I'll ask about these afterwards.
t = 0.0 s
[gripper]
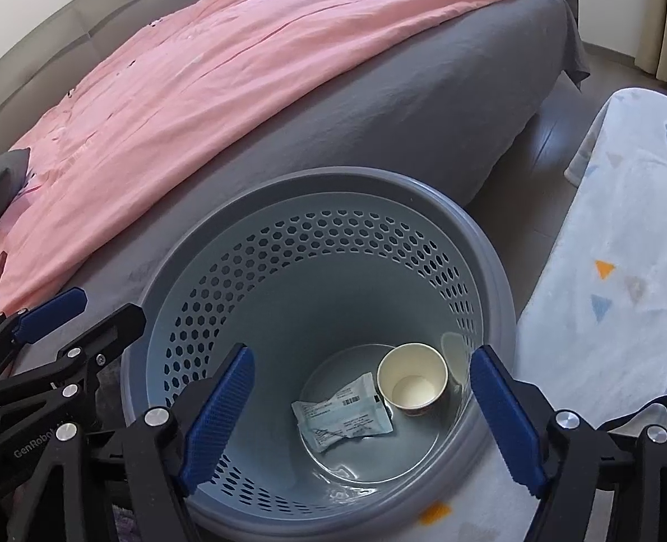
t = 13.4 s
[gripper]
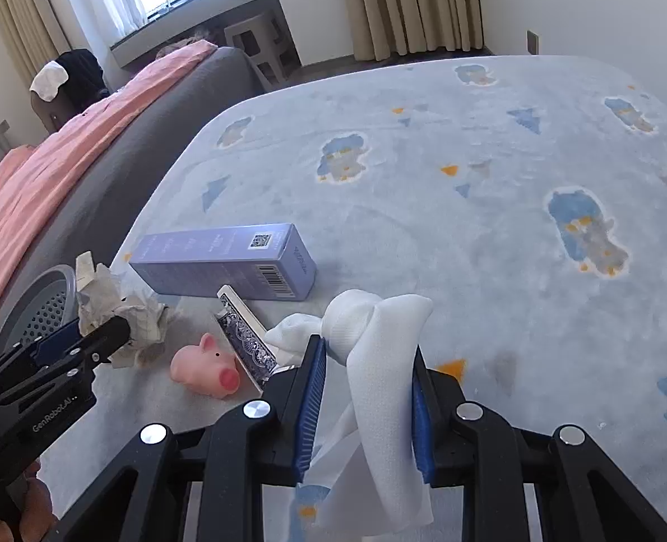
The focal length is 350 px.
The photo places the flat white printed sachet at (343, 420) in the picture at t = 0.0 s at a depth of 373 mm.
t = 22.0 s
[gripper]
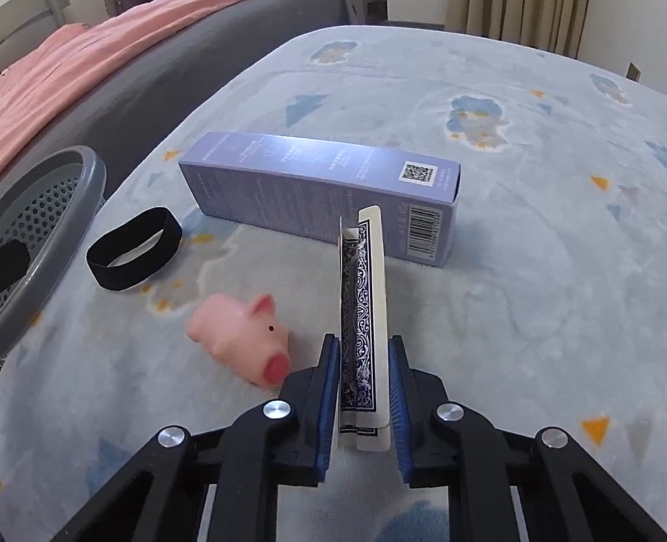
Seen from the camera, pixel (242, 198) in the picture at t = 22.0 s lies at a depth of 179 mm.
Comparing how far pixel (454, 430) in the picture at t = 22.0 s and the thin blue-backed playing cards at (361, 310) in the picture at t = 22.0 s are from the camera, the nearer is pixel (454, 430) in the picture at t = 22.0 s.
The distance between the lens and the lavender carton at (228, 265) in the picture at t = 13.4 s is 216 mm.
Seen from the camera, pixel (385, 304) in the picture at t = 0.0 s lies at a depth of 353 mm.
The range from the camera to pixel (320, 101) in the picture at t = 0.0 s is 338 mm.
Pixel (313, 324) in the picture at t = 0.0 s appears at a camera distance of 394 mm.
